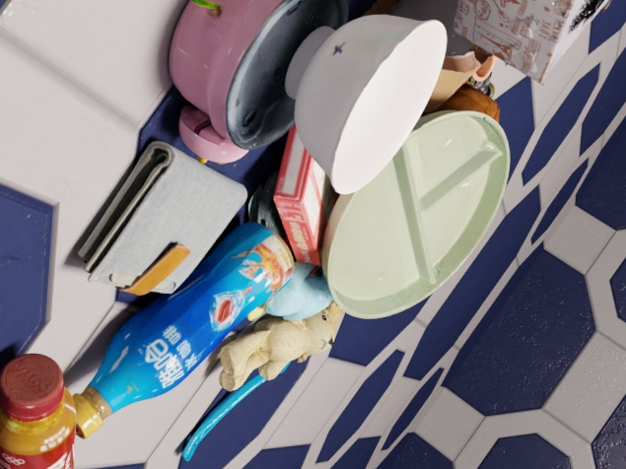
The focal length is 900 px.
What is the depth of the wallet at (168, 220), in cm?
63.5
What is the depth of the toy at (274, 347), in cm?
94.8
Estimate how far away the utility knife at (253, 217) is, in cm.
83.1
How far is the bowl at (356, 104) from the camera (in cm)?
55.3
